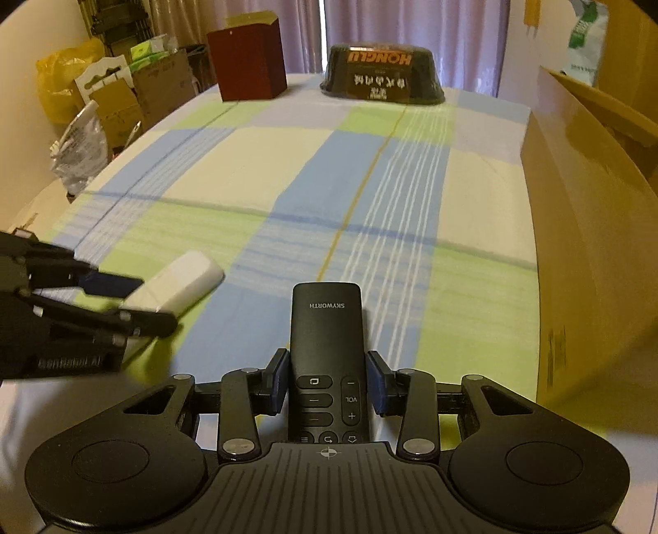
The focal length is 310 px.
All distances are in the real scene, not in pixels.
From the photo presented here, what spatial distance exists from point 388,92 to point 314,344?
0.427 m

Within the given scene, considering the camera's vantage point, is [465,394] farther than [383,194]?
No

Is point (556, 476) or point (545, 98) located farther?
point (545, 98)

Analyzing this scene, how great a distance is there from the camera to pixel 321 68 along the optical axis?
47.22 inches

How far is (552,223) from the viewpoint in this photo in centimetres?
18.6

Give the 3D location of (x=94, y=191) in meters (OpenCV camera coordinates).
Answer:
(-0.338, -0.135, 0.333)

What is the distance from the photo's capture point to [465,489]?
1.66 inches

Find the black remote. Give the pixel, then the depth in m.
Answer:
[326,328], 0.149 m

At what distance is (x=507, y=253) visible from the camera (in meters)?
0.218

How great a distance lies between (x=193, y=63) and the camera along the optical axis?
1243 millimetres

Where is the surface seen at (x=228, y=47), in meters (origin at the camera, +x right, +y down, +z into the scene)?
(-0.163, -0.386, 0.369)

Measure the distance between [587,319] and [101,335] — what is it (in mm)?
232

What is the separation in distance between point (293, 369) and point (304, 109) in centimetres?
40.3

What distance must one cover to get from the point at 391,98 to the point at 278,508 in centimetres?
50.0

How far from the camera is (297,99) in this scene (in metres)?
0.441

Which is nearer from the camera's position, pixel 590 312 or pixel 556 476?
pixel 556 476

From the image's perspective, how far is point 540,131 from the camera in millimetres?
227

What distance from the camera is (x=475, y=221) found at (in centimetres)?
24.2
